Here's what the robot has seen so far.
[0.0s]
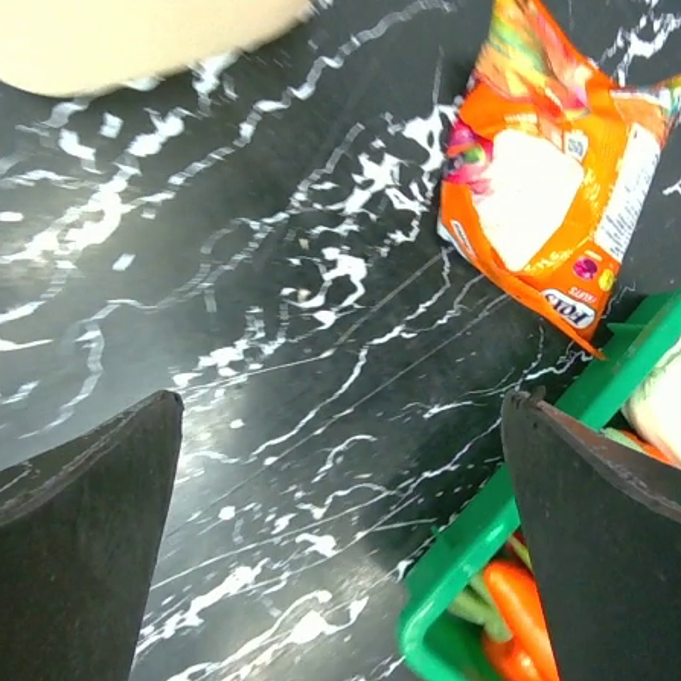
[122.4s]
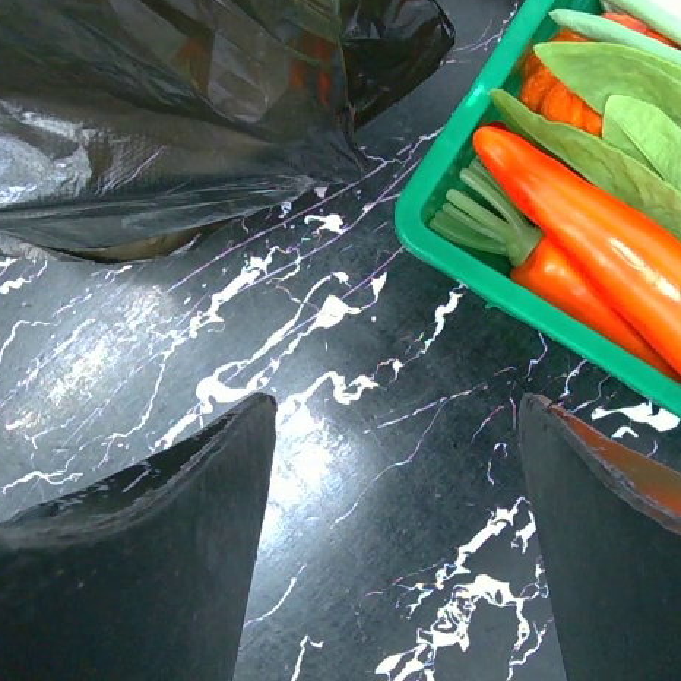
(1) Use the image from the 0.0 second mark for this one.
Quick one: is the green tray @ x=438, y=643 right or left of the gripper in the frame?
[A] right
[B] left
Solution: A
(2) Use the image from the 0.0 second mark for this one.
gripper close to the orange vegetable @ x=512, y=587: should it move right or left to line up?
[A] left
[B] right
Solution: B
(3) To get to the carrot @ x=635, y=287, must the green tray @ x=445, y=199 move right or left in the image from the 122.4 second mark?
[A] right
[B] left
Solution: A
